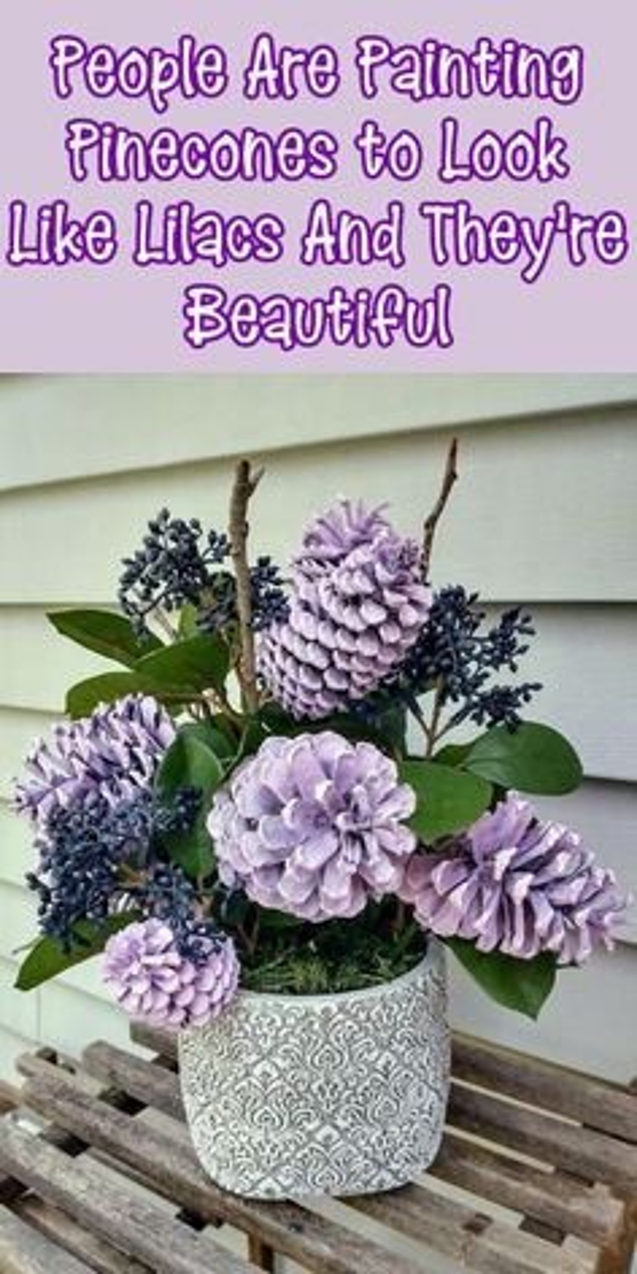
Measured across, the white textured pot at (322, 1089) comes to 5.4 inches.
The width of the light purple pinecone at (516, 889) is 2.9 inches.
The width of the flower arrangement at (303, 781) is 11.7 inches.
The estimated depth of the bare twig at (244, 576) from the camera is 32.1 inches.
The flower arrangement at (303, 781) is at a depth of 29.0 inches.
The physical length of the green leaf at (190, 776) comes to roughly 3.0 inches.
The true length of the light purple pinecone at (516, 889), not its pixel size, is 4.3 inches.
